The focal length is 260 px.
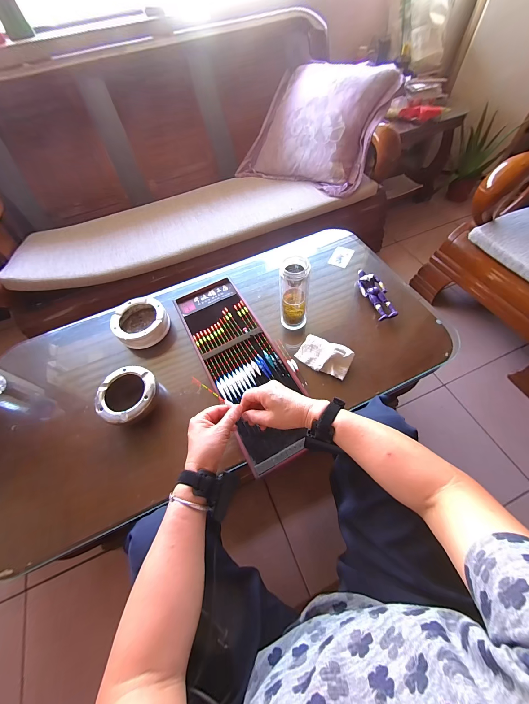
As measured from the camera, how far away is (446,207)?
1.604 m

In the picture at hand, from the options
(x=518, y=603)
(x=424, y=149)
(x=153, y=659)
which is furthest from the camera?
(x=424, y=149)

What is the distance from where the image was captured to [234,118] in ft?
4.579

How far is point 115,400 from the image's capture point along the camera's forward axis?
62.5 cm

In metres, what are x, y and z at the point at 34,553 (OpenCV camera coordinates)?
(-0.455, 0.398, 0.517)

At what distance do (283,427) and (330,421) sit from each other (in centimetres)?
7.7

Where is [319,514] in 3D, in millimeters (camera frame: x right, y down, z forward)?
(182, 545, 872)

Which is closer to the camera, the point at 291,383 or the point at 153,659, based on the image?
the point at 153,659

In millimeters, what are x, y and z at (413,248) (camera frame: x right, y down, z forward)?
(994, -691, 1745)

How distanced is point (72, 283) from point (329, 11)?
76.76 inches

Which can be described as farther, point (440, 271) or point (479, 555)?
point (440, 271)

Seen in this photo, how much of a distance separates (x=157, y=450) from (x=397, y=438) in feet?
1.536

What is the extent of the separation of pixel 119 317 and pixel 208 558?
0.603 m

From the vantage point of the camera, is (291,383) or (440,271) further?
(440,271)

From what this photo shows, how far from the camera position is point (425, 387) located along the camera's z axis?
3.391 ft

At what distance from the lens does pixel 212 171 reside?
147.0 centimetres

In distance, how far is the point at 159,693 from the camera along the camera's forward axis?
0.254 metres

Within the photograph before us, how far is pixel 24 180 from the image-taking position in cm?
122.3

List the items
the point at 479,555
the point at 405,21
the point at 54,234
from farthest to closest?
the point at 405,21 → the point at 54,234 → the point at 479,555

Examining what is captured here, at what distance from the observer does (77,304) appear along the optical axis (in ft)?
4.160

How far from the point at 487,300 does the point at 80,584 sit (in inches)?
72.65

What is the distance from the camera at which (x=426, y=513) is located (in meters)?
0.340

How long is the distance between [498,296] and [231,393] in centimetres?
109.9
